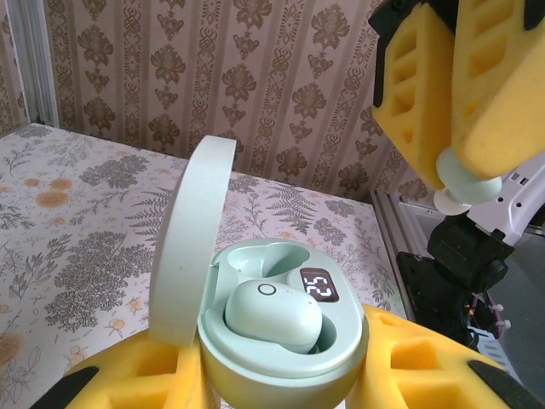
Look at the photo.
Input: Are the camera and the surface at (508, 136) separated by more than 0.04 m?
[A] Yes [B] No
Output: [A]
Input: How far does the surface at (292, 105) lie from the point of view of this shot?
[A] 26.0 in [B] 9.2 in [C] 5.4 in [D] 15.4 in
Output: [A]
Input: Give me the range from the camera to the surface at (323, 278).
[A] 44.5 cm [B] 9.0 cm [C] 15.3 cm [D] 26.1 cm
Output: [B]
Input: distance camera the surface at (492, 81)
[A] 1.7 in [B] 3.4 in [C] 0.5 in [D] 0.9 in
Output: [B]
